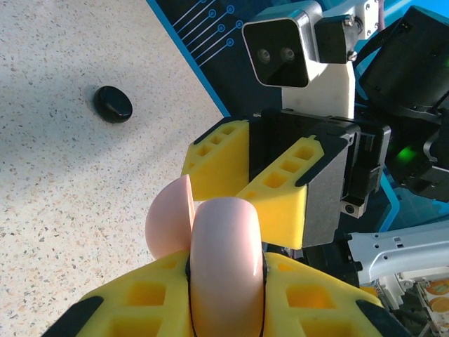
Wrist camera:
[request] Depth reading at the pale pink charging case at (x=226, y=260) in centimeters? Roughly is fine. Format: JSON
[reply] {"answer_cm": 7}
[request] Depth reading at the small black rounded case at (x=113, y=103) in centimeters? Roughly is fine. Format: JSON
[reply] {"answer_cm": 33}
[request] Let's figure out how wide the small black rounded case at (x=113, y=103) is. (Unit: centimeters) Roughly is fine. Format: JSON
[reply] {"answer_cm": 5}
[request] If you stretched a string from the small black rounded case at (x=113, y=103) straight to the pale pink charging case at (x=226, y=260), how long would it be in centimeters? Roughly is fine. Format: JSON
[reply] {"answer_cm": 31}
